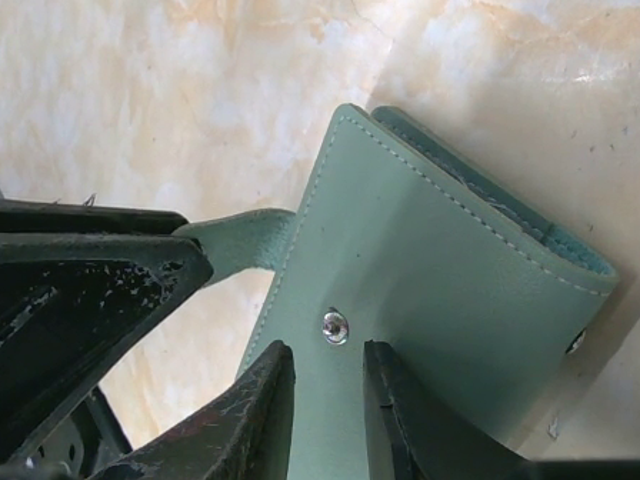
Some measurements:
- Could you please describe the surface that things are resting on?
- A cream and tan mottled surface
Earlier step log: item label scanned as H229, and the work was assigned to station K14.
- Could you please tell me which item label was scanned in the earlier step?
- Label H229
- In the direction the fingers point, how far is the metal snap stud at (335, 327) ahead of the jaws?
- about 0.01 m
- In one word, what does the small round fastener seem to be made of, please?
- Metal
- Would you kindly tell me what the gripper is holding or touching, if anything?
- The gripper appears to be holding the small strap of a green, wallet-like item between its black jaws.
